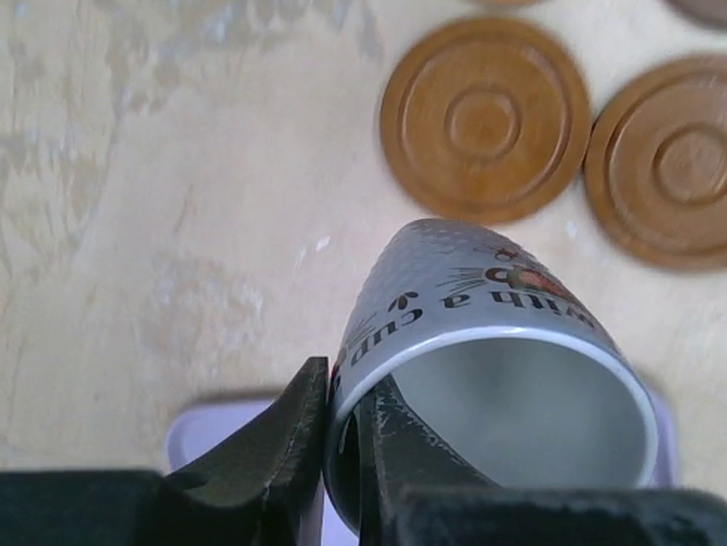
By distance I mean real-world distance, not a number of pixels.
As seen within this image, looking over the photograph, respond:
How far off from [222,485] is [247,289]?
295 mm

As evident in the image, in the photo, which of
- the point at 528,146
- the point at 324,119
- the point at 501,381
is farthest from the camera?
the point at 324,119

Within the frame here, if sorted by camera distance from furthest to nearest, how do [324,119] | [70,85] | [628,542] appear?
[70,85] > [324,119] > [628,542]

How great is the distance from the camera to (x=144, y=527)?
3.3 cm

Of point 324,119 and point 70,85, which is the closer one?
point 324,119

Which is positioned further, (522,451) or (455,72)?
(455,72)

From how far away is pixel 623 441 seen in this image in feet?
0.402

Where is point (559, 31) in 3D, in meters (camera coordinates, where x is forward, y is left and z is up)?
(0.294, -0.101, 0.124)

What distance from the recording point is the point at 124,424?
39.9 centimetres

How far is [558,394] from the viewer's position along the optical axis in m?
0.149

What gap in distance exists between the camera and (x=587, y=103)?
290 millimetres

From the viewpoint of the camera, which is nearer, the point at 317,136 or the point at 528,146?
the point at 528,146

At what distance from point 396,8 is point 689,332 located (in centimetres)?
23.7

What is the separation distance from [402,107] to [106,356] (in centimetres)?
25.5

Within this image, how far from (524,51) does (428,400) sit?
0.204 meters

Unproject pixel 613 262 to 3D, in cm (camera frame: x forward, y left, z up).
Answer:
(31.0, -13.6, 0.6)

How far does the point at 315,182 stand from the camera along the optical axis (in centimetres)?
33.8

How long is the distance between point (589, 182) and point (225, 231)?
0.211 meters

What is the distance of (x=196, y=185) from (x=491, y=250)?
0.255 m

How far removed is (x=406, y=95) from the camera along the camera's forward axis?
0.309m

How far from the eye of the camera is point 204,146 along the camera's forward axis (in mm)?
349

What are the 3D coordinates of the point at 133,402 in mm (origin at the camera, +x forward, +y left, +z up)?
(394, 156, -87)

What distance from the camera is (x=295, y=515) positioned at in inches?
2.63
